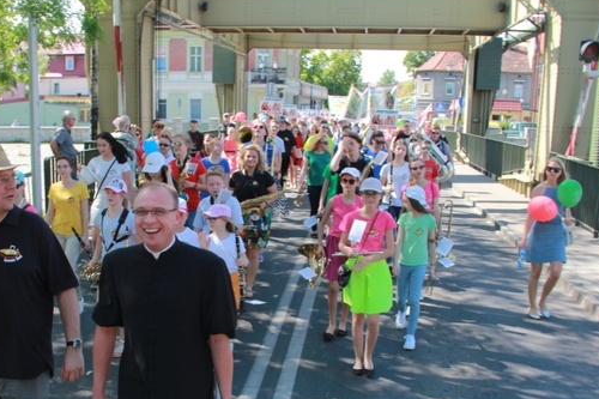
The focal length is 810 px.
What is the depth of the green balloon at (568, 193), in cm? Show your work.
Edges: (569, 178), (569, 208)
True span ≈ 34.5 cm
Span in pixels = 208 - 178 = 30 px
Depth = focal length * true span / span in pixels = 810 * 34.5 / 30 = 931.5 cm
